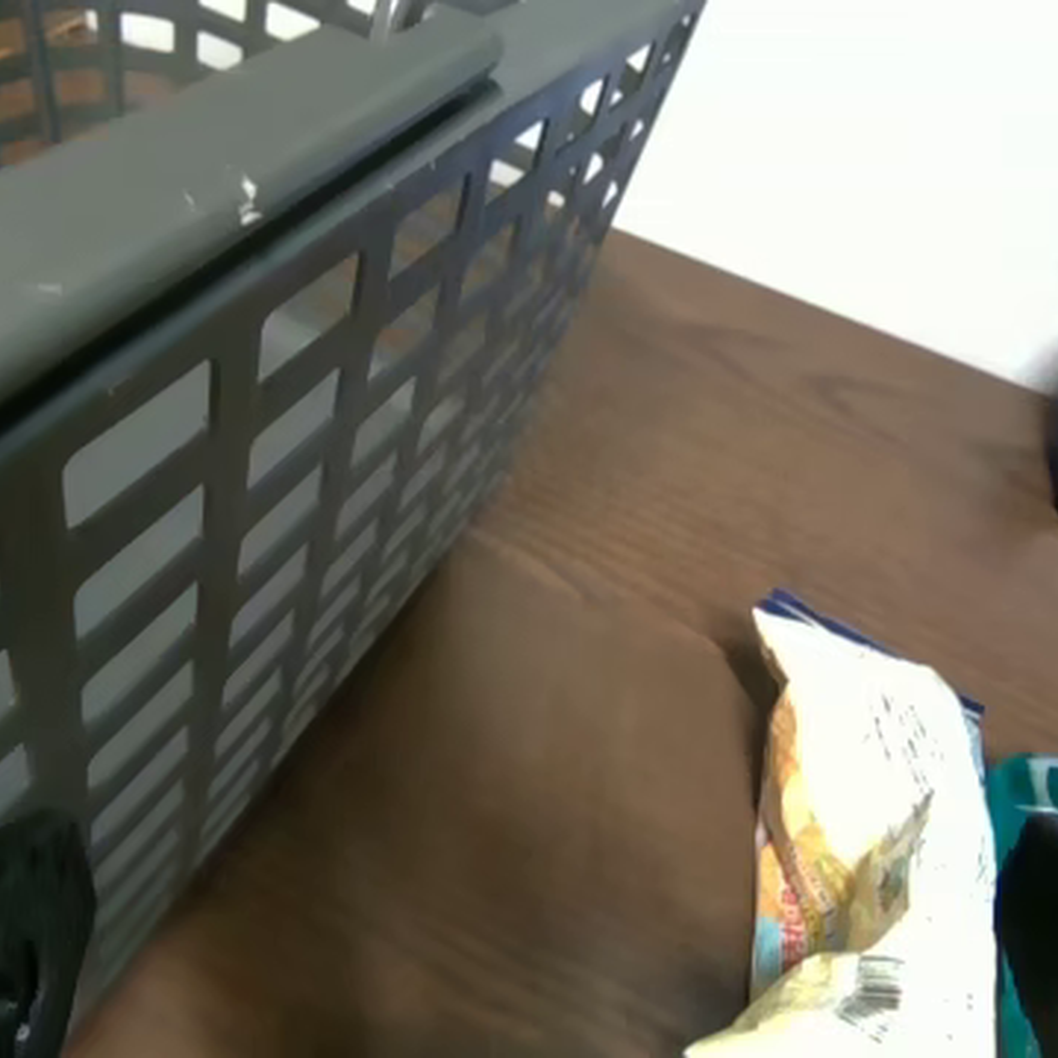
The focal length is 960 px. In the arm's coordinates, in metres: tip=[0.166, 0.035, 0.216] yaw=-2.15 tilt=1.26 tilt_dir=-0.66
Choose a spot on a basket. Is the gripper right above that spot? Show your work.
Basket: pixel (45, 468)
Going straight down, the gripper lands: below the image
Gap right in the image ≈ -0.050 m
Gap up in the image ≈ 0.018 m
Image right, in the arm's axes = (cos(yaw), sin(yaw)) = (cos(-2.15), sin(-2.15)) = (-0.547, -0.837)
Image up, in the arm's axes = (-sin(yaw), cos(yaw)) = (0.837, -0.547)
Move = gap right · image right + gap up · image up = -0.050 · (-0.547, -0.837) + 0.018 · (0.837, -0.547) = (0.042, 0.032) m
New position = tip + move = (0.166, 0.035) + (0.042, 0.032) = (0.208, 0.067) m
Distance to move = √(0.042² + 0.032²) = 0.053 m
Lined up (within 0.02 m)? 0.053 ≥ 0.02, so no
